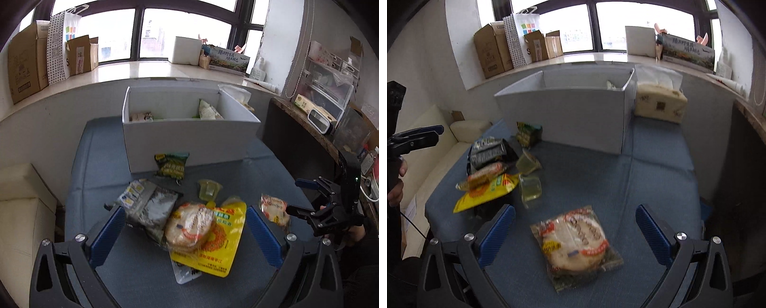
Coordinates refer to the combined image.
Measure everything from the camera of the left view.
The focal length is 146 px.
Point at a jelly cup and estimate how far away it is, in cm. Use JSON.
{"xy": [210, 190], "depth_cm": 25.8}
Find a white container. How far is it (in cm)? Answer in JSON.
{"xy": [186, 49], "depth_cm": 64.0}
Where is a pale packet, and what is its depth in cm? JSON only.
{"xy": [210, 111], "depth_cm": 39.4}
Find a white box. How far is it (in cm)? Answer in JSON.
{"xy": [189, 139], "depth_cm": 27.1}
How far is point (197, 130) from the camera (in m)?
0.26
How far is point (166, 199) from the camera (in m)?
0.23
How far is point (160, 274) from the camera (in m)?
0.17
